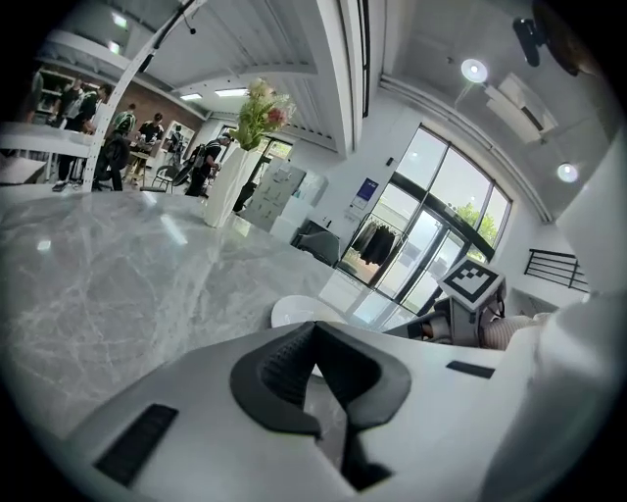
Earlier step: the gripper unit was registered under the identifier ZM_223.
> Which is further off, the plate at pixel column 295, row 309 or the surface at column 283, row 211?
The surface at column 283, row 211.
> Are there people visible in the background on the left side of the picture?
Yes, several people are visible there.
> Can you measure the surface at column 375, row 184 to the plate at pixel column 295, row 309?
11 ft.
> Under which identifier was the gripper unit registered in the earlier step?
ZM_223
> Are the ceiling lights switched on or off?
The ceiling lights are switched on.
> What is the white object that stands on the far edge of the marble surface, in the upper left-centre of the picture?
A vase of flowers
> How far does the camera sit from the surface at column 365, row 231?
10 ft.
